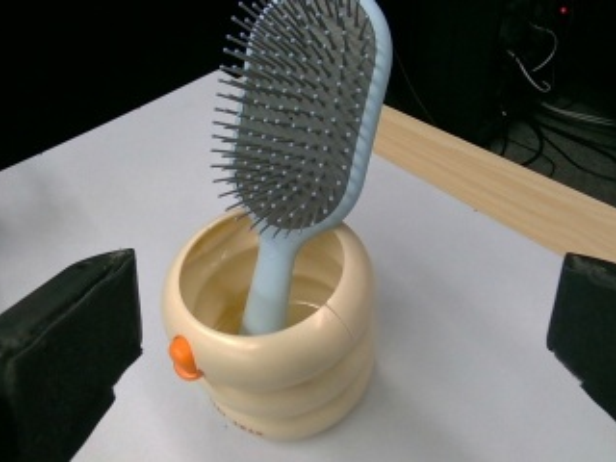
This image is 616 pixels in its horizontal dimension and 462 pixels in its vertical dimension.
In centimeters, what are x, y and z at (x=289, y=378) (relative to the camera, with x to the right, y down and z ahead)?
(-0.8, 6.3, 17.8)

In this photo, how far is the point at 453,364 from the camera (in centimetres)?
25.5

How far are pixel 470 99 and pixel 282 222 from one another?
127.7 cm

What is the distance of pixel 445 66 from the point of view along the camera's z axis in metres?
1.286

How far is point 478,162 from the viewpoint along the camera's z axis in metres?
0.395

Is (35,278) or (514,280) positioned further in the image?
(35,278)

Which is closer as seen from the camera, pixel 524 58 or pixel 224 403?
pixel 224 403

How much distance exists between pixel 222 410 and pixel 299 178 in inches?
5.29

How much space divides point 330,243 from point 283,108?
70mm

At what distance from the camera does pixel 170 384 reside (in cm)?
26.8

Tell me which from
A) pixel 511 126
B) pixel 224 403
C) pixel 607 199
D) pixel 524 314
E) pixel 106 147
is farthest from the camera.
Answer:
pixel 511 126

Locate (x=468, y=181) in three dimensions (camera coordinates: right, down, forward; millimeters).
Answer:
(143, -44, 375)

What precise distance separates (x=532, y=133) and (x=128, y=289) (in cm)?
158.3

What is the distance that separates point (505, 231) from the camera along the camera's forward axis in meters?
0.319

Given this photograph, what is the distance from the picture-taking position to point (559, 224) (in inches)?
13.03

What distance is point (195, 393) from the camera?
0.859ft

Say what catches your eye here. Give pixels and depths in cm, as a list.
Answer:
- cup (280, 385): 18.1 cm
- brush (305, 116): 18.7 cm

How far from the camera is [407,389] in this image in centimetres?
24.7
